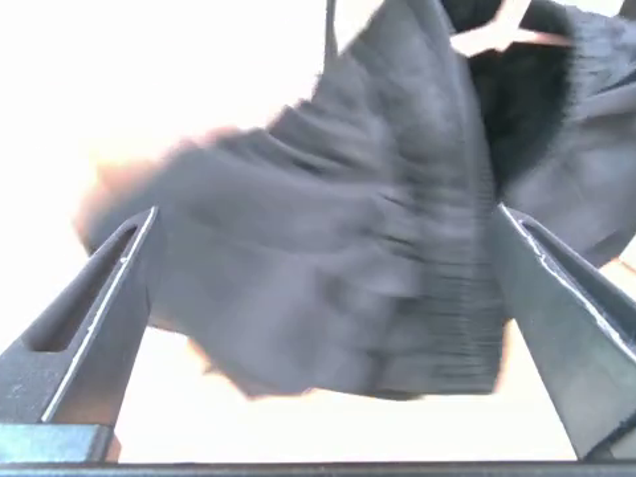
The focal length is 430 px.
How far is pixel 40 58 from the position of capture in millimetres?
571

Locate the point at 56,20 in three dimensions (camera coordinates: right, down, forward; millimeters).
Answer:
(-351, -293, 554)

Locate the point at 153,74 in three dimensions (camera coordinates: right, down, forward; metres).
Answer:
(-0.271, -0.269, 0.690)

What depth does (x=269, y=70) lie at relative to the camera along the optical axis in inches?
32.37

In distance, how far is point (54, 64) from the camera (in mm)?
588

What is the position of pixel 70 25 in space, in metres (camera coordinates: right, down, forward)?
(-0.339, -0.292, 0.569)

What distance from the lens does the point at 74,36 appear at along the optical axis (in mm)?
580

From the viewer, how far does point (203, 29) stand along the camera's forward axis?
68.9cm

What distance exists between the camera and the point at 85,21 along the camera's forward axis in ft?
1.892

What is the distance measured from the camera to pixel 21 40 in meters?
0.544

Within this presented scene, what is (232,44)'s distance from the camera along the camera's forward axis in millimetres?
735

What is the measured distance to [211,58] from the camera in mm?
733
